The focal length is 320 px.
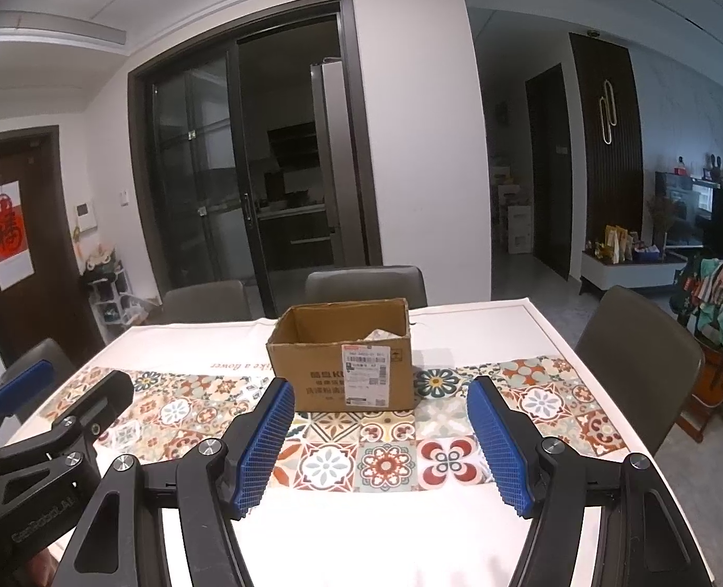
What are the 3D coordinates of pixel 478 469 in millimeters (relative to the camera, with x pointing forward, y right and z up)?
(382, 161, -248)

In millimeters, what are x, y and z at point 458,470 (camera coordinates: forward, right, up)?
(389, 132, -248)

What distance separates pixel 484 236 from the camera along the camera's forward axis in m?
1.58

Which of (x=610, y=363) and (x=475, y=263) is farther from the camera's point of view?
(x=475, y=263)

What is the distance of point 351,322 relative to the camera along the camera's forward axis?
2.045ft

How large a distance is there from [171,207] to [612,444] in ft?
7.75

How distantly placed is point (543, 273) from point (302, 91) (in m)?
3.32

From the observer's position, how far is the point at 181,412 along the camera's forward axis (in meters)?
0.57

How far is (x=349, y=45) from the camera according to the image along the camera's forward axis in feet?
4.20

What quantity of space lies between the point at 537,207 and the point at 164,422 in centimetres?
374.2

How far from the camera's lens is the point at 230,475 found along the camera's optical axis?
73 millimetres

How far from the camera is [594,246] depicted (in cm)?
208.5

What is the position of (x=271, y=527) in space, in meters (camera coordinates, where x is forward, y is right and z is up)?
(0.332, -0.124, -0.308)

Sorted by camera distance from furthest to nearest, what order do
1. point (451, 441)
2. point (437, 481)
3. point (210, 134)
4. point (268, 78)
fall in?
point (268, 78) → point (210, 134) → point (451, 441) → point (437, 481)

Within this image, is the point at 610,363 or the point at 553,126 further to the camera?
the point at 553,126

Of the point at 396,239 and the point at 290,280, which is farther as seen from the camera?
the point at 290,280

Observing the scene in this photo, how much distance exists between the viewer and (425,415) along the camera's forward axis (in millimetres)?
507

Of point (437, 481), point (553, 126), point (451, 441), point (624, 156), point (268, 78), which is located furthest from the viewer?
point (268, 78)

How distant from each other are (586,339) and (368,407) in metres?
0.52

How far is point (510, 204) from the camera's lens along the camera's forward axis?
3393 mm

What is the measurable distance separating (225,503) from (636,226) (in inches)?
126.44

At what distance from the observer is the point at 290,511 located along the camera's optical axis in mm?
357

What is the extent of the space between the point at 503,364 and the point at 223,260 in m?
1.81
